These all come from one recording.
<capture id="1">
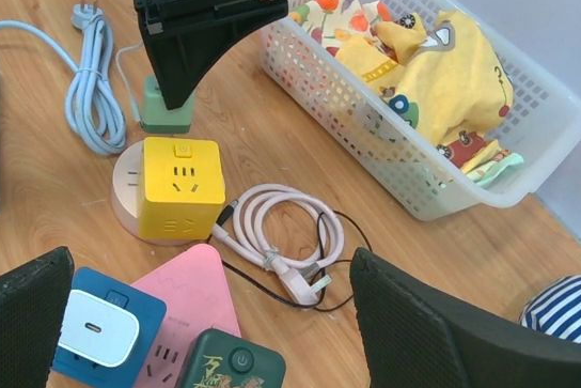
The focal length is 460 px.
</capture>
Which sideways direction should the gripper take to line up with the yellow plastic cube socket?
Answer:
left
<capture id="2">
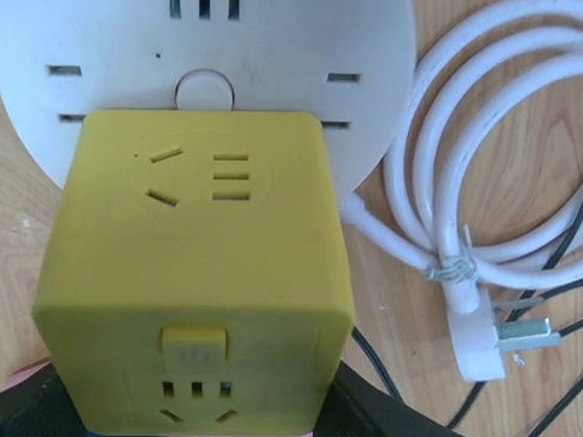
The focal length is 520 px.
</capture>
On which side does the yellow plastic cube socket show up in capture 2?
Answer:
left
